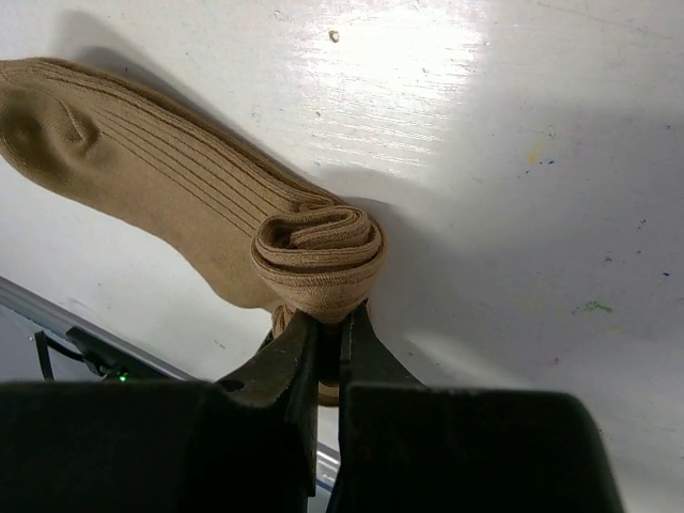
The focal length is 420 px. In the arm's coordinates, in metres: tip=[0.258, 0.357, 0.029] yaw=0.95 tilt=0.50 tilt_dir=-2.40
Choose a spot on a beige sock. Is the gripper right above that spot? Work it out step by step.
Beige sock: at (274, 243)
Where the gripper would land: (359, 273)
Offset right in the picture ≈ -0.019 m
Offset up in the picture ≈ 0.025 m
Picture right, in the arm's axes = (cos(yaw), sin(yaw)) = (cos(0.95), sin(0.95)) = (0.582, 0.813)
Picture up, in the arm's axes = (-sin(yaw), cos(yaw)) = (-0.813, 0.582)
Move = offset right × picture right + offset up × picture up = -0.019 × (0.582, 0.813) + 0.025 × (-0.813, 0.582) = (-0.031, -0.001) m
Goal = tip + move = (0.258, 0.357) + (-0.031, -0.001) = (0.227, 0.356) m
Distance to move = √((-0.031)² + (-0.001)²) = 0.031 m
Lined up (within 0.02 m)? 0.031 ≥ 0.02, so no
